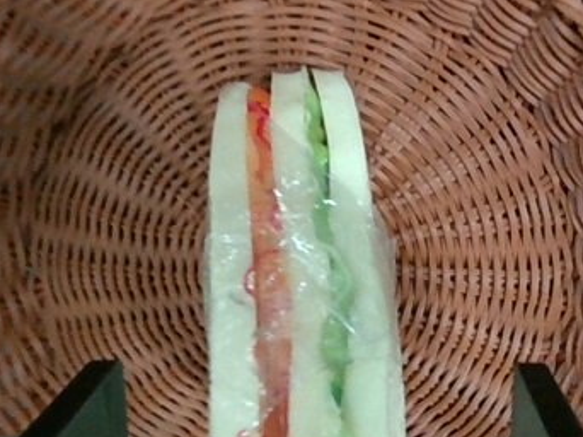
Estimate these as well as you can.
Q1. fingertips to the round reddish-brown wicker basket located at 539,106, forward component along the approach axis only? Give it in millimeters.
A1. approximately 94 millimeters

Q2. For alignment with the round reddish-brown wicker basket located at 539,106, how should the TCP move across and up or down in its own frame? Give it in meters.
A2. right 0.075 meters, up 0.060 meters

